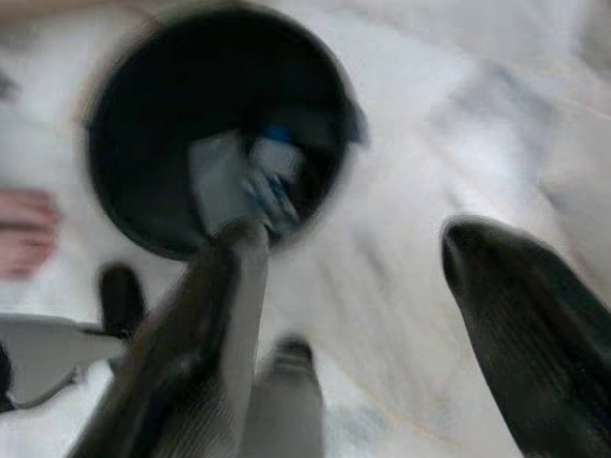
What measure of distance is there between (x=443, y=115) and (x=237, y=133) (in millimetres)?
370

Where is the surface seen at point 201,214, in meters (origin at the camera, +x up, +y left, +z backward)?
(0.025, 0.177, -0.668)

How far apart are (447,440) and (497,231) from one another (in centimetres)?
67.5

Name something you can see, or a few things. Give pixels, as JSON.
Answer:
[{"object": "bin", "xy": [219, 124]}]

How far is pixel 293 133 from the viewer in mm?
668

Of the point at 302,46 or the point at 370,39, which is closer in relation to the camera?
the point at 302,46

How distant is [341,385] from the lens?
64.9cm

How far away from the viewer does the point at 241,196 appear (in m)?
0.676

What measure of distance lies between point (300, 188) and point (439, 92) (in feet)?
1.022

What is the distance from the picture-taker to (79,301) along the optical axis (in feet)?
2.262

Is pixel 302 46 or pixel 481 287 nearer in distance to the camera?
pixel 481 287

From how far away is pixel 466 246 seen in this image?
0.085 meters

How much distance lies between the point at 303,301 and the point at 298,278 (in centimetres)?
4.0

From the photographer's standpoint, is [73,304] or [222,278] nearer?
[222,278]

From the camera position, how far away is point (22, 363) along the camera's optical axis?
358 mm

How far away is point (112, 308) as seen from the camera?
2.096ft

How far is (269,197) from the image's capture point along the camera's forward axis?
669mm

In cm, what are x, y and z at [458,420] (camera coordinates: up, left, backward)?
(-31.0, -24.7, -63.8)
